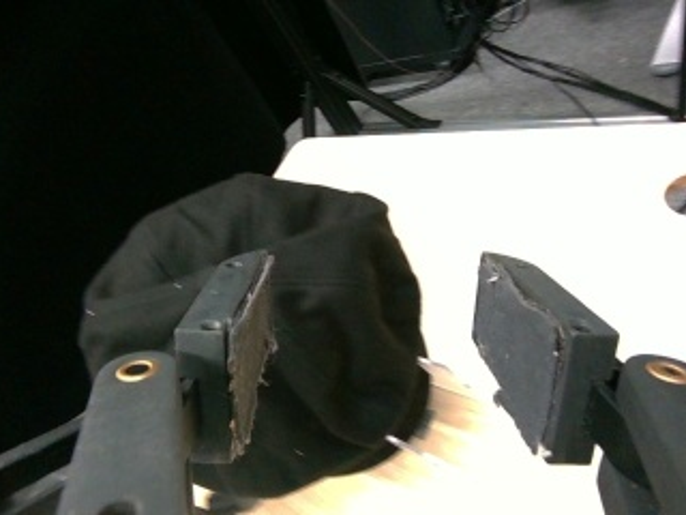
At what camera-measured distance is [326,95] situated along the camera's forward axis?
1590 millimetres

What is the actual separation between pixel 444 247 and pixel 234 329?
17.47 inches

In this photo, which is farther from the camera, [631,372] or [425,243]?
[425,243]

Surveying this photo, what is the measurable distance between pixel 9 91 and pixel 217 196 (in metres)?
0.996

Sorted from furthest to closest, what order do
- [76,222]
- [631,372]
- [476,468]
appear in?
[76,222], [476,468], [631,372]

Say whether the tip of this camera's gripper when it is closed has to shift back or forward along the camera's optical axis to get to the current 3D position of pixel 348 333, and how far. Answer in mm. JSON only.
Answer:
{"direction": "forward", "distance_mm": 161}

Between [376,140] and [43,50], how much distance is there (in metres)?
0.875

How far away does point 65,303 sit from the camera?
1162mm

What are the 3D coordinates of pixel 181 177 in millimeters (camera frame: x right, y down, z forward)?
(-476, -236, 1356)

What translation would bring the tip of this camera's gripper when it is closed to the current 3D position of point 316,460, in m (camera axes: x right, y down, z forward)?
(-0.023, 0.119, 0.175)

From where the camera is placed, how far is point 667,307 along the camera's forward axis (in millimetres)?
358

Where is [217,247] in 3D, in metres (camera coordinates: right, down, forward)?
(-0.080, -0.006, 0.294)

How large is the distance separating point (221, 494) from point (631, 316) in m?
0.335

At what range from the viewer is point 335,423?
0.904 ft

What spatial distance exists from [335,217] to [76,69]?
1091 millimetres

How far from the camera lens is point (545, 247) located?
1.439 feet

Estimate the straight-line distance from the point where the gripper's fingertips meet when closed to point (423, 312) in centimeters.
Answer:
36.7

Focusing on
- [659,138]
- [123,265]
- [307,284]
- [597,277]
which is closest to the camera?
[307,284]

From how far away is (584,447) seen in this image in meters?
0.074

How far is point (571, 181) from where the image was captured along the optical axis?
0.464 m

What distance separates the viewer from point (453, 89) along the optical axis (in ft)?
5.560

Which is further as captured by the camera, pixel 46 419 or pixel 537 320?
pixel 46 419

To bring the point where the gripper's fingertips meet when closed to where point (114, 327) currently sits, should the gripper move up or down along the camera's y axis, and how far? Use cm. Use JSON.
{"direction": "down", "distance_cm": 3.4}

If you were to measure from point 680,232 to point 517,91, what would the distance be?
4.220ft

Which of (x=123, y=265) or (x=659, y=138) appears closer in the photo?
(x=123, y=265)

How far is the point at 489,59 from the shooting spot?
5.525 feet

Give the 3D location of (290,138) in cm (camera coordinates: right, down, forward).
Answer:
(-19.3, -43.5, 170.0)
